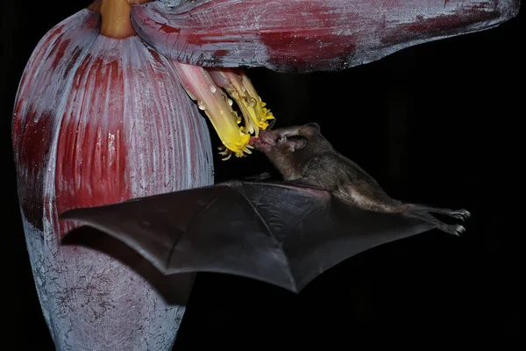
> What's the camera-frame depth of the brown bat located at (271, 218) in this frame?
Approx. 15.1 in
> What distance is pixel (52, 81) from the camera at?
Approx. 14.9 in
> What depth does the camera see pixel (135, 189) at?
Approx. 14.7 in
